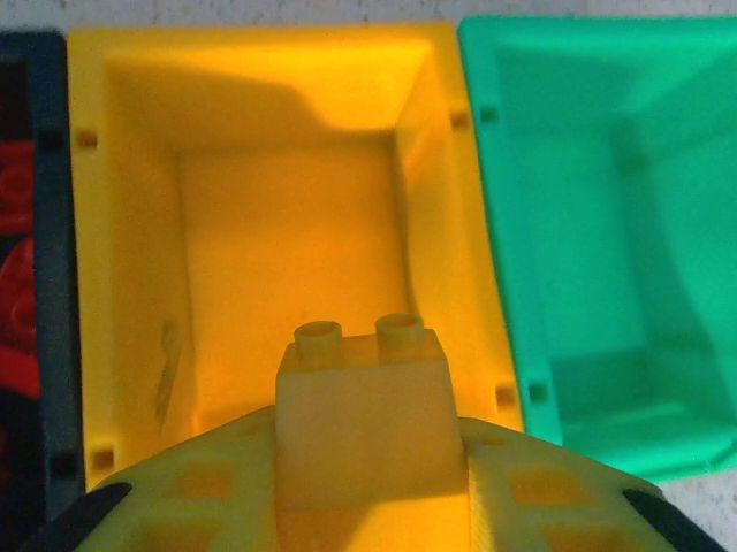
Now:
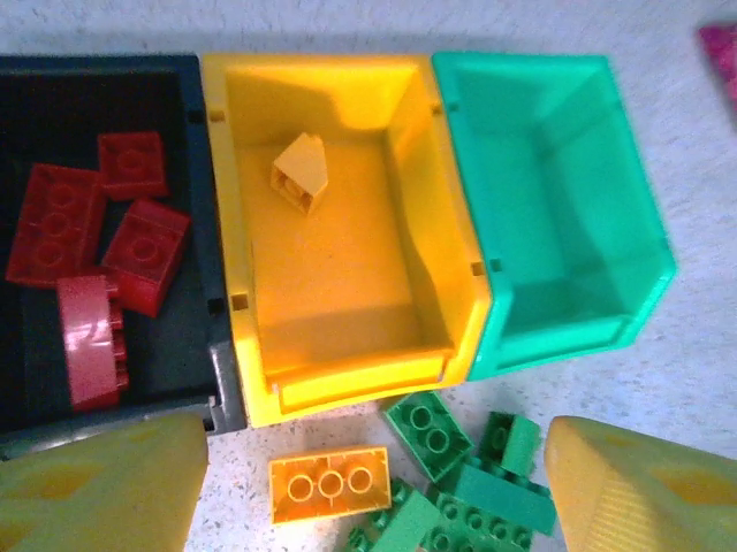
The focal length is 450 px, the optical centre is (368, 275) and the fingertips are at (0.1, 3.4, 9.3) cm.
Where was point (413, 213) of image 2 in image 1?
[422, 271]
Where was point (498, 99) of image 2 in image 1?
[563, 89]
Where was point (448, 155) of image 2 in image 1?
[473, 197]
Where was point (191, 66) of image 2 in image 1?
[50, 51]
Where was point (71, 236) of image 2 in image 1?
out of view
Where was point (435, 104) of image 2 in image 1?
[458, 110]
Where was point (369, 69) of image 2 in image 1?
[354, 50]
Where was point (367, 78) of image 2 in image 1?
[354, 63]
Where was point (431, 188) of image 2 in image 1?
[445, 241]
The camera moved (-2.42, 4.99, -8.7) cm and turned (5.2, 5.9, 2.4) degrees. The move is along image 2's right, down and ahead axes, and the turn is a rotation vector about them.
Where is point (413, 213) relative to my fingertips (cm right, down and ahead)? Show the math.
In image 1: (422, 271)
Lens distortion: small
Without the rotation = (422, 271) rotated by (-5.2, -5.9, -2.4) degrees = (376, 311)
Shift in y = 311 - 213 = 98 px
Pixels from centre = 311 - 275 = 36 px
Depth = (focal length * move down - pixels from centre * move ahead) / shift = (450 * 4.99 - 36 * (-8.7)) / 98 = (2245.5 - (-313.2)) / 98 = 2558.7 / 98 = 26.1 cm
Right of the camera = (x - centre x) * depth / focal length = (413 - 368) * 26.1 / 450 = 2.6 cm
Down from the camera = (y - centre y) * depth / focal length = (213 - 275) * 26.1 / 450 = -3.6 cm
From the fingertips = (right, down, depth) - fingertips = (2.6, -3.6, 26.1) - (0.1, 3.4, 9.3) = (2.5, -7.0, 16.8) cm
Between the fingers? no
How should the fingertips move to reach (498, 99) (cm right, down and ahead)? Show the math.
In image 1: (563, 89)
Lens distortion: small
Without the rotation = (563, 89) rotated by (-5.2, -5.9, -2.4) degrees = (498, 135)
Shift in y = 135 - 99 = 36 px
Pixels from centre = 135 - 275 = -140 px
Depth = (focal length * move down - pixels from centre * move ahead) / shift = (450 * 4.99 - (-140) * (-8.7)) / 36 = (2245.5 - 1218) / 36 = 1027.5 / 36 = 28.5 cm
Right of the camera = (x - centre x) * depth / focal length = (498 - 368) * 28.5 / 450 = 8.2 cm
Down from the camera = (y - centre y) * depth / focal length = (99 - 275) * 28.5 / 450 = -11.1 cm
From the fingertips = (right, down, depth) - fingertips = (8.2, -11.1, 28.5) - (0.1, 3.4, 9.3) = (8.1, -14.5, 19.2) cm
Between the fingers? no
